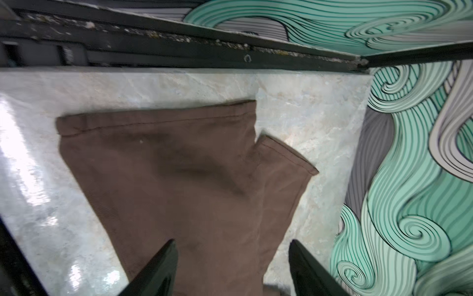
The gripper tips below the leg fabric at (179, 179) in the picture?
yes
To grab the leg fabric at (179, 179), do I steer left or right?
left
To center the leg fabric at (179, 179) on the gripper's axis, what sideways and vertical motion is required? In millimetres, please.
left: 62 and down: 29
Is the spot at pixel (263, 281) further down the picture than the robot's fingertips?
yes
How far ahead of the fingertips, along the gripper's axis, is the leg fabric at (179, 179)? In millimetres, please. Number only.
103
